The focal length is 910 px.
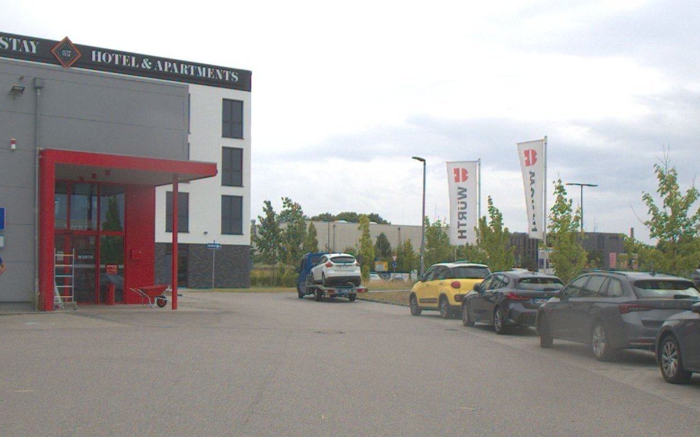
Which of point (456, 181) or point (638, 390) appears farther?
point (456, 181)

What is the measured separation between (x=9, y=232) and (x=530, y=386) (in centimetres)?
1818

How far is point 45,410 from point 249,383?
293cm

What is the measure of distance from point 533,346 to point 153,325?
8743 millimetres

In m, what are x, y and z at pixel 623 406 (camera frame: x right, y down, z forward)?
(3.03, 1.99, 10.10)

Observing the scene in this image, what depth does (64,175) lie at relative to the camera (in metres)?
28.9

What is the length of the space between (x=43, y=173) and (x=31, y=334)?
8615 mm

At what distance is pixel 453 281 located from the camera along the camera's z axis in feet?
91.1

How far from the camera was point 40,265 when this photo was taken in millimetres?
25748

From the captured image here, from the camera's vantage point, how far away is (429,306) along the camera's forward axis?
29286 millimetres

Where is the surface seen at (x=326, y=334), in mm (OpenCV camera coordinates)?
(-524, 2412, 19871)

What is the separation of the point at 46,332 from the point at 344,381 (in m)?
9.60

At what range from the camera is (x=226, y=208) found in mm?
63355

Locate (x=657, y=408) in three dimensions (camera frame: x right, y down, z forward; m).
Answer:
(3.38, 1.99, 10.01)

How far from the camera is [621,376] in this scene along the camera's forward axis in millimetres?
13155

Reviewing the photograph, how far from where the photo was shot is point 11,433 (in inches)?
311

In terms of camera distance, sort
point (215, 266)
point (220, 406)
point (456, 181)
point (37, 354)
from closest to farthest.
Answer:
point (220, 406)
point (37, 354)
point (456, 181)
point (215, 266)

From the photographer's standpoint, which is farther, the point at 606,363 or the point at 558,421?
the point at 606,363

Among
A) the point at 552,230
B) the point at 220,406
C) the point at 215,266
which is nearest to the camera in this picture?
the point at 220,406

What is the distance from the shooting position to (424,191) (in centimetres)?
3877

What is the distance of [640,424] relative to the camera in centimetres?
896

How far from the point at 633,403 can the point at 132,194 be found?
24.2 meters

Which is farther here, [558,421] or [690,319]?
[690,319]
